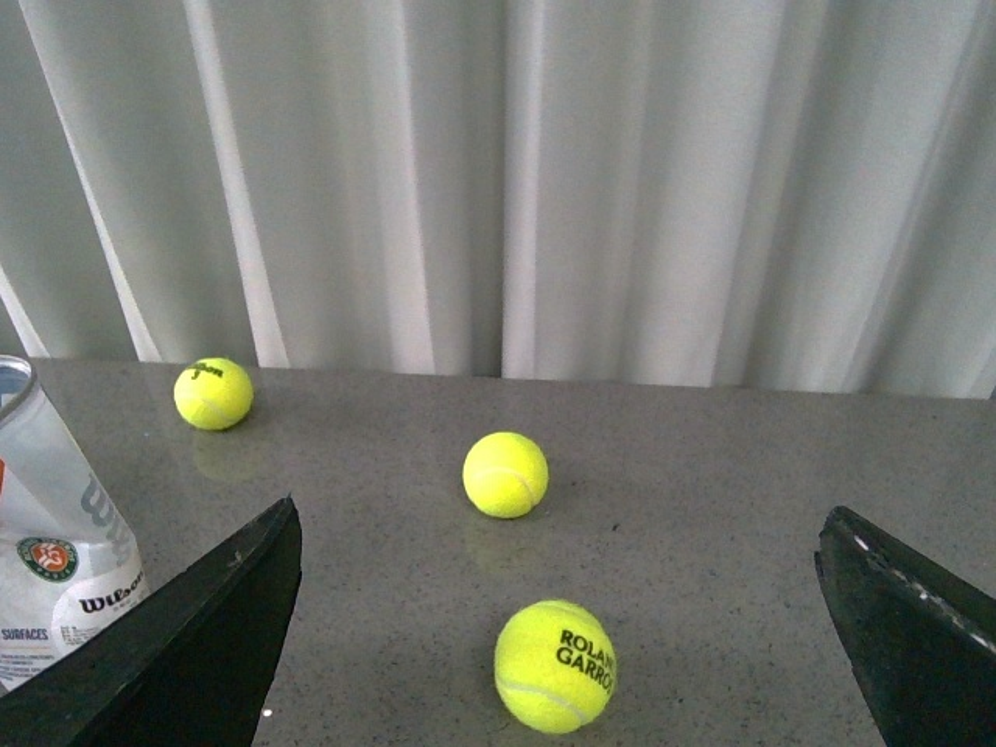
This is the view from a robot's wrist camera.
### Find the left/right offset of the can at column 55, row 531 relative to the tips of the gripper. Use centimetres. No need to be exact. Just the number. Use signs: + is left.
20

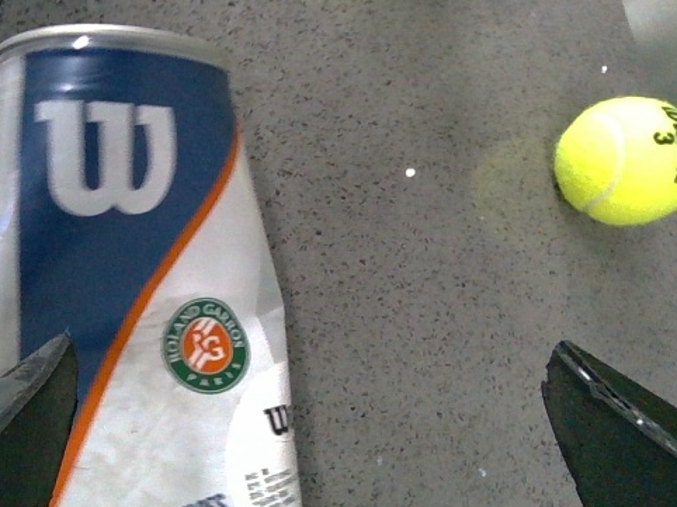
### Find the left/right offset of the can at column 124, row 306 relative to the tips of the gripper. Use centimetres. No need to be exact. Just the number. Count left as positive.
5

